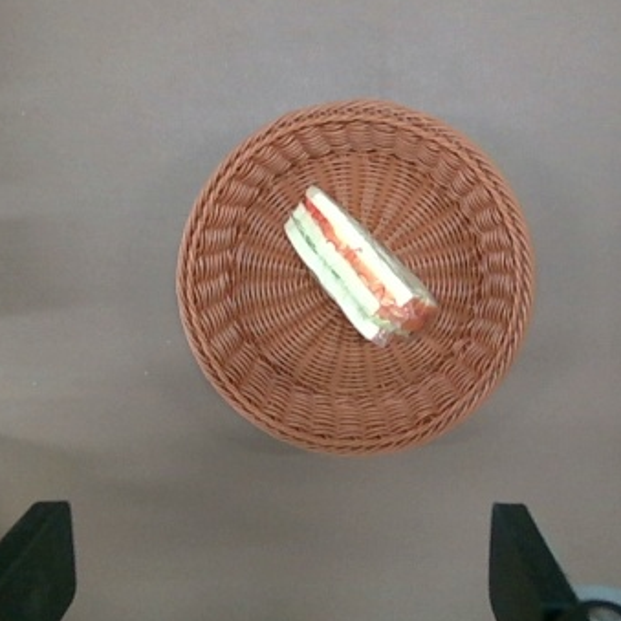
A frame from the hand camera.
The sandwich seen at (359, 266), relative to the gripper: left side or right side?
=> right
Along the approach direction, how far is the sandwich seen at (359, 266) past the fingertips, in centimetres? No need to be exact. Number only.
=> 39
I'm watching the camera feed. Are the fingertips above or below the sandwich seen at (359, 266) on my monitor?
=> below
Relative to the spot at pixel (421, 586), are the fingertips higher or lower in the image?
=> higher
